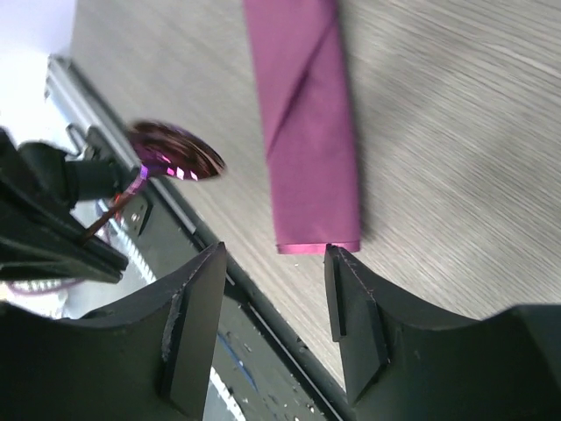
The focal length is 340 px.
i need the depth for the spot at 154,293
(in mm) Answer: 88
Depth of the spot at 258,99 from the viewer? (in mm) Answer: 301
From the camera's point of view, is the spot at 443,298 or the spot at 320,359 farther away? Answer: spot at 320,359
